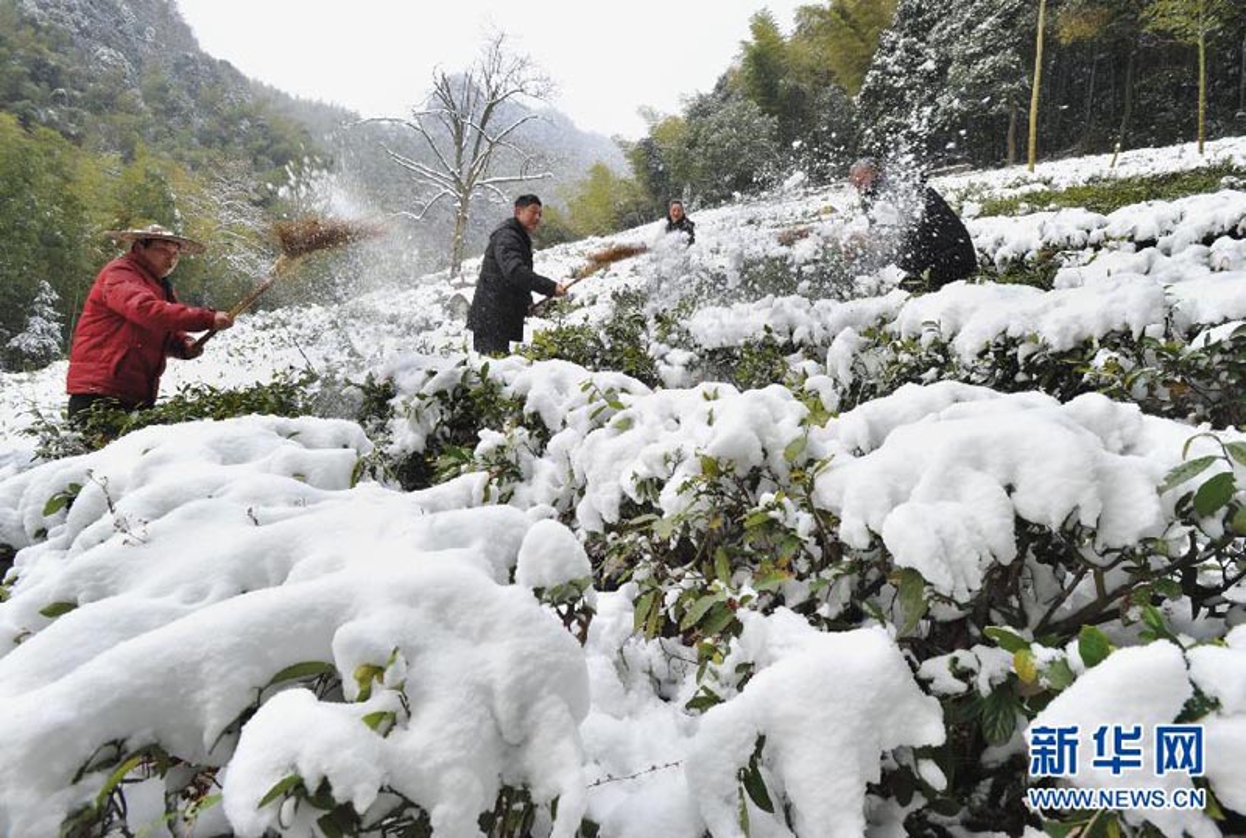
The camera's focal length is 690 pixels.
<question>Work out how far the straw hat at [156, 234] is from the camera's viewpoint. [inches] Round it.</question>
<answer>115in</answer>
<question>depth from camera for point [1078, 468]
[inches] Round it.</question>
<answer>45in</answer>
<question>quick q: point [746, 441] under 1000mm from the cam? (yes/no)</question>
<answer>no</answer>
